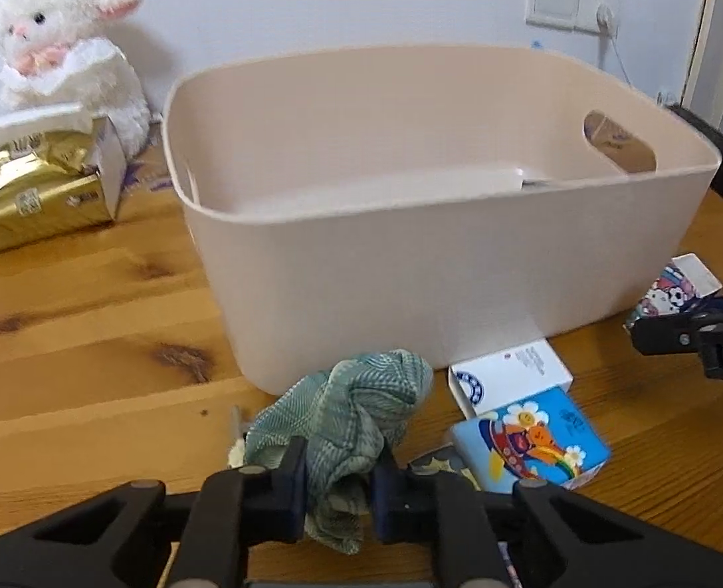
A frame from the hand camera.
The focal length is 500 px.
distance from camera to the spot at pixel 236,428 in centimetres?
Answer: 23.2
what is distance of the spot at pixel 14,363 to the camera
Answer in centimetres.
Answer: 25.8
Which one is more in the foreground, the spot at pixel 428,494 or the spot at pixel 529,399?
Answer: spot at pixel 428,494
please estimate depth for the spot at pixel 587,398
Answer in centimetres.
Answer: 24.9
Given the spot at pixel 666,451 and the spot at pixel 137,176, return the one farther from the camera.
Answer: spot at pixel 137,176
